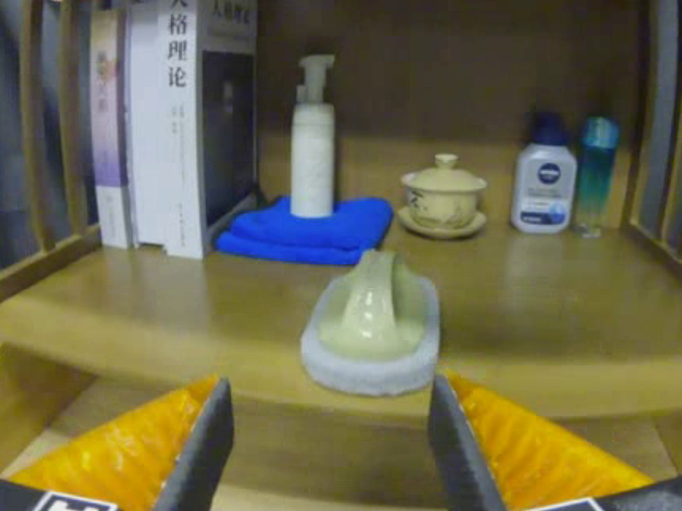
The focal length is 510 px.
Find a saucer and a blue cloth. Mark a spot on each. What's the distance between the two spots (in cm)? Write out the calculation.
Saucer: at (435, 233), depth ~ 47.7 cm
Blue cloth: at (266, 233), depth ~ 43.5 cm
Gap across the image ~ 15.3 cm
Depth gap = 47.7 - 43.5 = 4.2 cm
Distance = sqrt(gap across the image**2 + depth gap**2) = sqrt(15.3**2 + 4.2**2) = 15.9 cm
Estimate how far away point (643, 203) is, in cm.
47.5
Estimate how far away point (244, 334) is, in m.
0.299
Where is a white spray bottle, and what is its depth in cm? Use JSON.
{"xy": [309, 114], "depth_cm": 50.4}
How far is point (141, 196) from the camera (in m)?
0.421
